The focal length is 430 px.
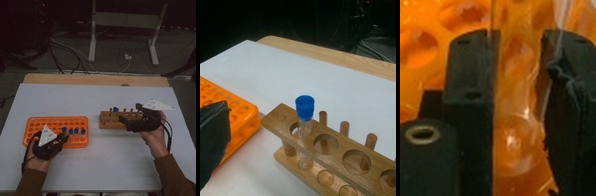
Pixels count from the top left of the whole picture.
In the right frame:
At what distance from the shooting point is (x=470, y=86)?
0.078m

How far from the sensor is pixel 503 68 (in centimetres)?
7.9

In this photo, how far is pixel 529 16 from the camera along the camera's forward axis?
0.070 metres

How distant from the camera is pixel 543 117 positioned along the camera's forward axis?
0.089m

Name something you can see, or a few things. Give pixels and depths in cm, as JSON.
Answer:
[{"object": "tube", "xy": [523, 14], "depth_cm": 6.9}]

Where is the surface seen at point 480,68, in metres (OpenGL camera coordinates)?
(-0.004, 0.006, -0.083)

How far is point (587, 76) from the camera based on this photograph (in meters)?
0.078

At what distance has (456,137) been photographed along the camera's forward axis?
7.0 cm

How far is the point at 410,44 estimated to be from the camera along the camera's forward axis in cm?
13.7

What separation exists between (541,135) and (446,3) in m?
0.073

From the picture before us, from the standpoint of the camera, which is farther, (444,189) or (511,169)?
(511,169)

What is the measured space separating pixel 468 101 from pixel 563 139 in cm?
2.0

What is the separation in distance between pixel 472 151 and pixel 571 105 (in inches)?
0.76

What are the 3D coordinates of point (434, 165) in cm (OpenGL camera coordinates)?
(-0.9, -1.0, -6.4)

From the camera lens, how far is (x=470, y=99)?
0.244 ft

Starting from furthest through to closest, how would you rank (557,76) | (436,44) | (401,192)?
1. (436,44)
2. (557,76)
3. (401,192)
